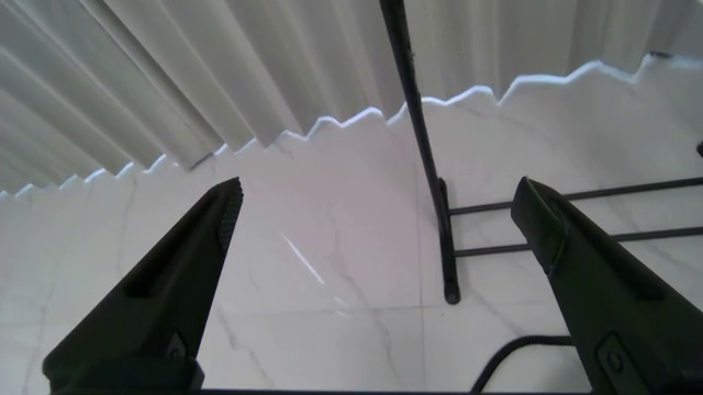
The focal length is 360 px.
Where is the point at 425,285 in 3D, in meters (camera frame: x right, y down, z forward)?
(0.212, 0.243, 0.999)

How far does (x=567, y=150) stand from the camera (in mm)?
1102

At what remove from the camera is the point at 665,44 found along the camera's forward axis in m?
1.15

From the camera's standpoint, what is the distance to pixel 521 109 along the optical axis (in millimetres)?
1256

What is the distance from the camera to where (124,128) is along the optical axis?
161.5cm

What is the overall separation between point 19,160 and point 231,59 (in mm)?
1394

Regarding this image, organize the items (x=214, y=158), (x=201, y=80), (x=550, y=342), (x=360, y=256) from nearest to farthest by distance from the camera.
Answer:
1. (x=550, y=342)
2. (x=360, y=256)
3. (x=201, y=80)
4. (x=214, y=158)

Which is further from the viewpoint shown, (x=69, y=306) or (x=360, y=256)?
(x=69, y=306)

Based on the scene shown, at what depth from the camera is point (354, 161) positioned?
1.37 meters

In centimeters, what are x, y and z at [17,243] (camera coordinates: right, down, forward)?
(-167.7, 22.0, 177.4)

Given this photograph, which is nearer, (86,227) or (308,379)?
(308,379)

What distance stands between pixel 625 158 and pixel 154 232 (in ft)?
5.66

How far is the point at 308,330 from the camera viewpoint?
1.03m

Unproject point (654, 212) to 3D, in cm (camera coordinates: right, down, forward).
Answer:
(78.9, 3.3, 91.6)

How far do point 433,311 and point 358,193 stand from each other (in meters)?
0.49

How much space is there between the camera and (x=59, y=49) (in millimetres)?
1291

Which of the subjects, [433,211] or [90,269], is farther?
[90,269]

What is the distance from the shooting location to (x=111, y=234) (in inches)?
62.69

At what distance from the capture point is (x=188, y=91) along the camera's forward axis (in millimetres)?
1412

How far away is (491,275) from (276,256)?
69.0 cm

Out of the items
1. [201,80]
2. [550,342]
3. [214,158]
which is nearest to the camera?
[550,342]

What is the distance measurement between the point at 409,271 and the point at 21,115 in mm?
1823

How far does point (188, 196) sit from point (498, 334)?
4.335ft
